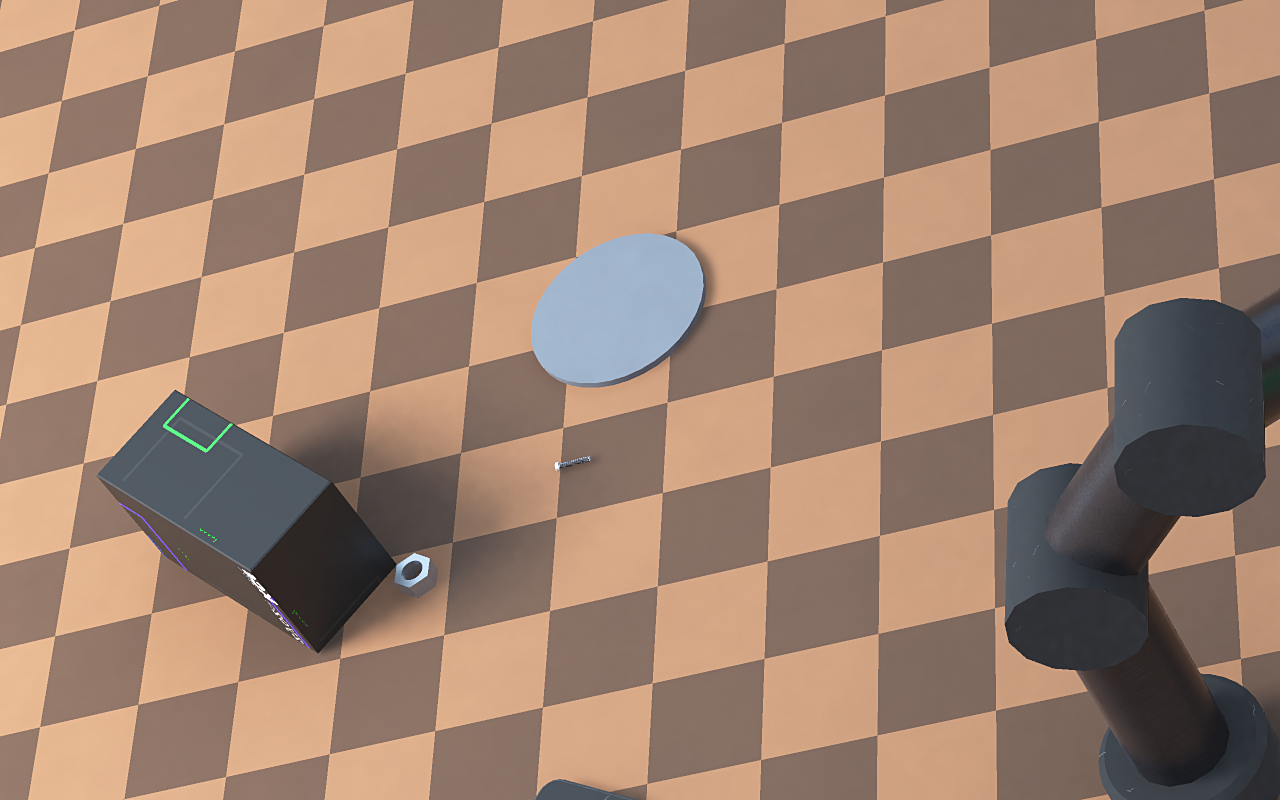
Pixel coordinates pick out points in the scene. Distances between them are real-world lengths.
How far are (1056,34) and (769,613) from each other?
1.237 ft

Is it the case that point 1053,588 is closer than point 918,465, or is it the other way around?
point 1053,588

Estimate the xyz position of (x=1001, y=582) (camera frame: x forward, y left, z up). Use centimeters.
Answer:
(202.1, -17.4, -8.8)

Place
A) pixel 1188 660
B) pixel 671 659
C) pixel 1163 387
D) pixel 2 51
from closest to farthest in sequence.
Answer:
pixel 1163 387 → pixel 1188 660 → pixel 671 659 → pixel 2 51

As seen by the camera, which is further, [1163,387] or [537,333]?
[537,333]

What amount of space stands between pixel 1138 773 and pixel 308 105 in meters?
0.792

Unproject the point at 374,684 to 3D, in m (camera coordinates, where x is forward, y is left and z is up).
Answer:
(2.151, 0.136, -0.146)

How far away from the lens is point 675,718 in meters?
2.054

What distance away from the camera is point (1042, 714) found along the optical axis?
196.2cm

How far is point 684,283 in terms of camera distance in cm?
223.0

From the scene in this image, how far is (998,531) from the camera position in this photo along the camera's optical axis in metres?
2.041

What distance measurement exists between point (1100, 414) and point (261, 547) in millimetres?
431

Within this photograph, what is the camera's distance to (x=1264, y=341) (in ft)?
5.583

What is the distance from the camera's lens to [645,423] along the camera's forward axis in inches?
86.02

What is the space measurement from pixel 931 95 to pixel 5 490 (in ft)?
1.862

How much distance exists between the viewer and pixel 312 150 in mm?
2430

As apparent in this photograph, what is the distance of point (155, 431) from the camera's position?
2.221 metres
